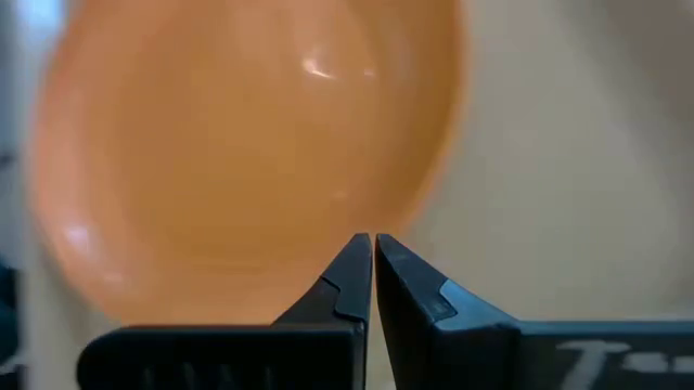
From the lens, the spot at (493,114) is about 16 cm away.
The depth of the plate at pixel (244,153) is 19 cm.
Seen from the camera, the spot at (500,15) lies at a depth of 17 cm.
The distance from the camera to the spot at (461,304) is 6 cm.
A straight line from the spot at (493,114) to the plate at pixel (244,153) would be 13 cm long.
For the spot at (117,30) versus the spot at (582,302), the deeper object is the spot at (117,30).
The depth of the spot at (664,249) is 13 cm.
